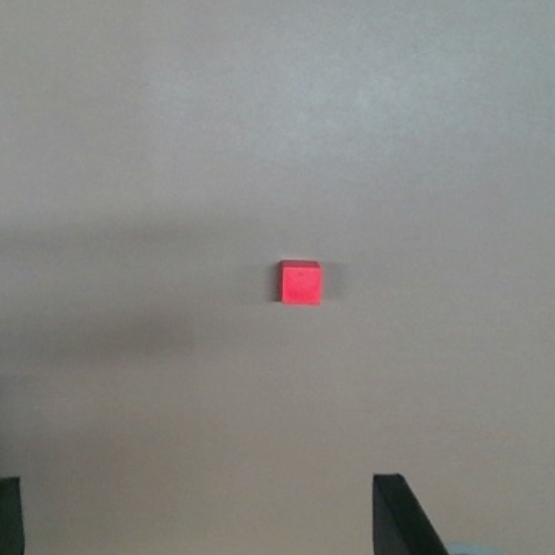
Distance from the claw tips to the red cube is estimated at 39.4 centimetres.
